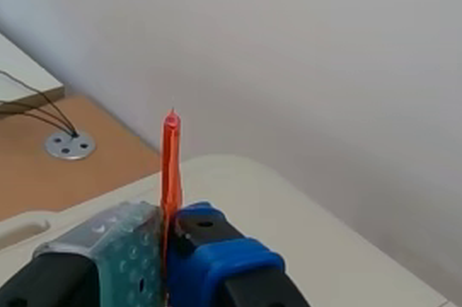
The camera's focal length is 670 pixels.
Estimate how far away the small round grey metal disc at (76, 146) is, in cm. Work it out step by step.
True size ≈ 7.7 cm
Edge pixels: (45, 142), (94, 149)
Size in the image = √((94 − 45)² + (149 − 142)²) = 49 px
Distance from the camera = focal length × true size ÷ size in the image = 670 × 7.7 ÷ 49 = 105.3 cm
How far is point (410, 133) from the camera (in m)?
0.701
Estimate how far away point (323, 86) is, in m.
0.761
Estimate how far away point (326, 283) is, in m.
0.564
